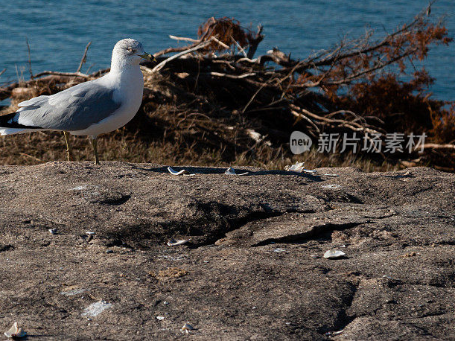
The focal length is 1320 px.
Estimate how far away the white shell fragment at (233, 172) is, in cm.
934.4
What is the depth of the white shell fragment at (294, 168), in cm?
1009.4
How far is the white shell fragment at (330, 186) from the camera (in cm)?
868.0
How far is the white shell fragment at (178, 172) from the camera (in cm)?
907.8
